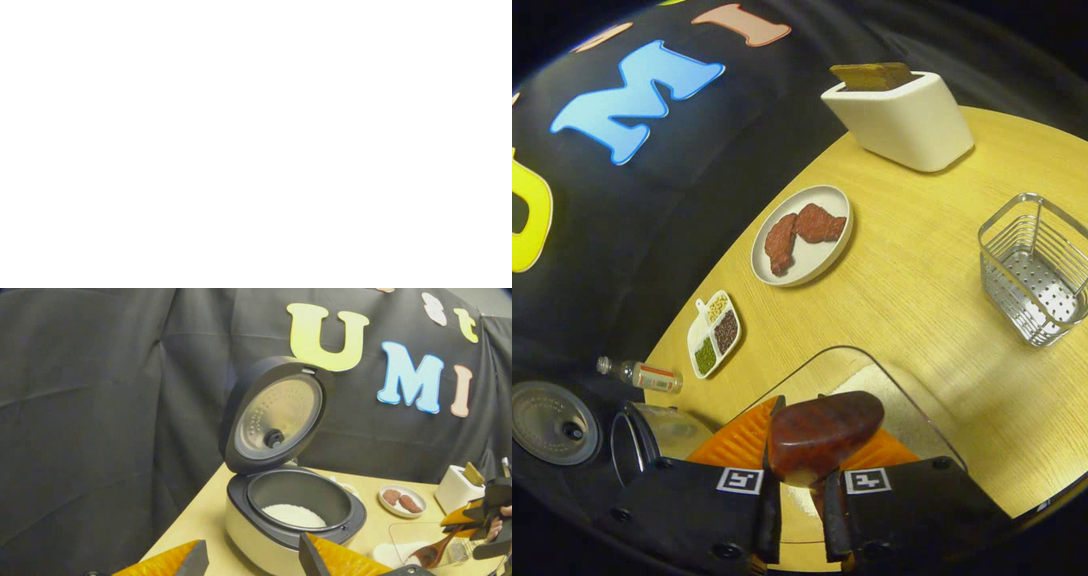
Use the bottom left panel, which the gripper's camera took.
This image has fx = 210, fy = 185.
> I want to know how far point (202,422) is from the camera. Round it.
~94 centimeters
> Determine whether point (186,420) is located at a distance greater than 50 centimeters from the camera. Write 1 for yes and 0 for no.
1
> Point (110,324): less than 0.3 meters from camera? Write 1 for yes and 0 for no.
0
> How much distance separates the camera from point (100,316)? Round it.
~47 centimeters
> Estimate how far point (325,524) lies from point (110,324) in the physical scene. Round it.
~97 centimeters
